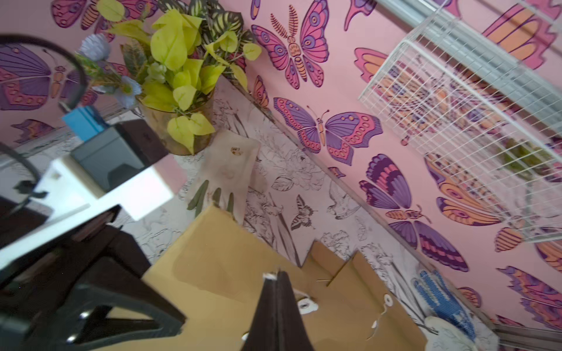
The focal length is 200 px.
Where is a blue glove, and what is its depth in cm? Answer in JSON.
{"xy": [432, 289], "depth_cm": 52.2}
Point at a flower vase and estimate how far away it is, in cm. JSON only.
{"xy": [157, 118], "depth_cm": 40.5}
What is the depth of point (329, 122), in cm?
55.0
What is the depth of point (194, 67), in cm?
37.9
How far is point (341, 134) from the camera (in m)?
0.546
